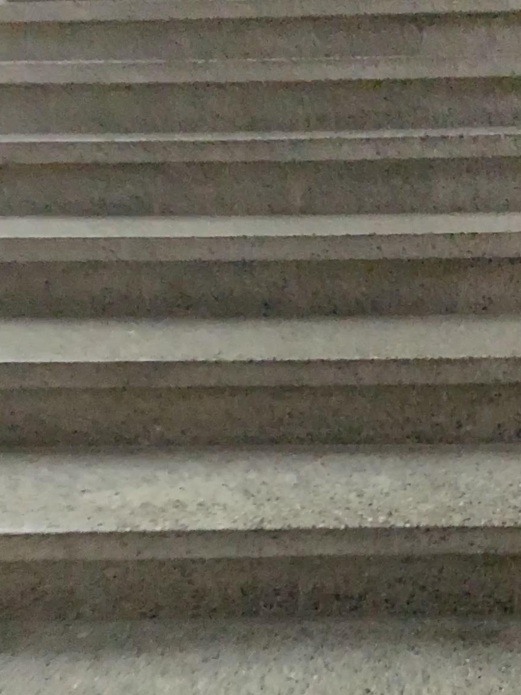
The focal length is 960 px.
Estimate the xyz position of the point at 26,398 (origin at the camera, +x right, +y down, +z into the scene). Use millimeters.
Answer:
(-385, 84, 1595)

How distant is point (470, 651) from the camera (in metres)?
1.26

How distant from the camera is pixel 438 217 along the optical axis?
1.87 meters

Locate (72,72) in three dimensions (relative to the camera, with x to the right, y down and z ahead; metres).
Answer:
(-0.46, -0.66, 2.40)

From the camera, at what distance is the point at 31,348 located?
1.63 meters

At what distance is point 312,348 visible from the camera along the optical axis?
1.61m

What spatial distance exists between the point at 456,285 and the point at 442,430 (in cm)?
35

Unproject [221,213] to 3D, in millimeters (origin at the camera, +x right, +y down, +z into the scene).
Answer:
(-84, -291, 2117)

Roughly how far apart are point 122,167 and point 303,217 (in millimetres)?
463

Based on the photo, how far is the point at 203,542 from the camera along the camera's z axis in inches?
52.3

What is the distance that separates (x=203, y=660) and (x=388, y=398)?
1.79 ft

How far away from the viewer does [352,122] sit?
232cm

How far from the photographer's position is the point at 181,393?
159 centimetres

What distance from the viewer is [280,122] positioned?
7.62 feet

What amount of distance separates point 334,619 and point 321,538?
13 cm

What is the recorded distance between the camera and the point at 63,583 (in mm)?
1363
